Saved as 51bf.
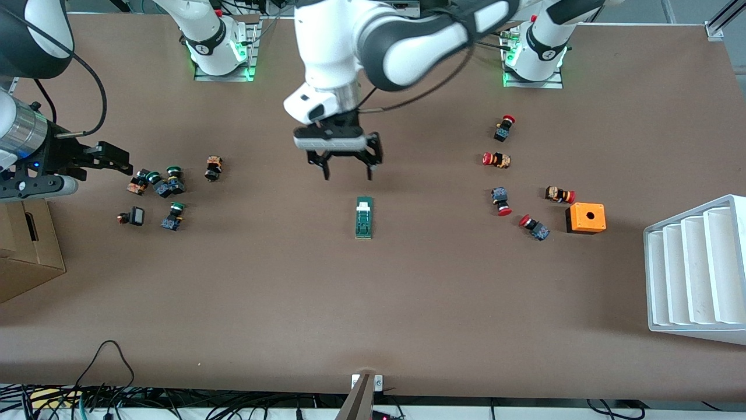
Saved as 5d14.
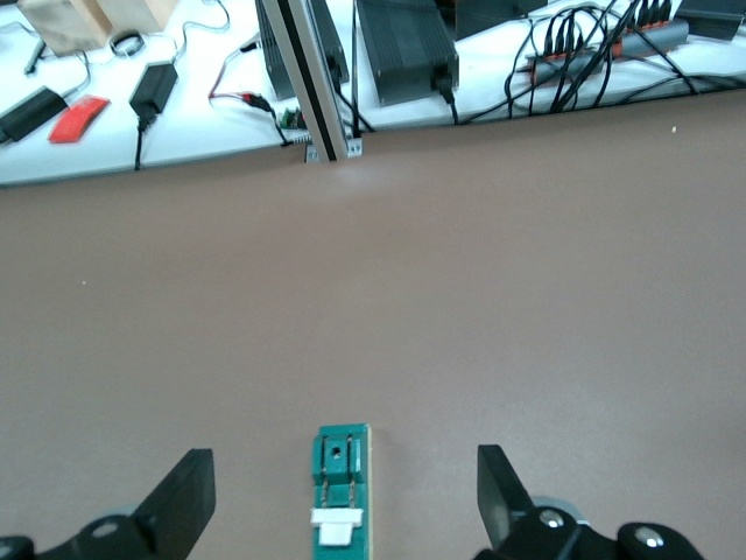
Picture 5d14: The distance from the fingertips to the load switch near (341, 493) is 22.5 cm.
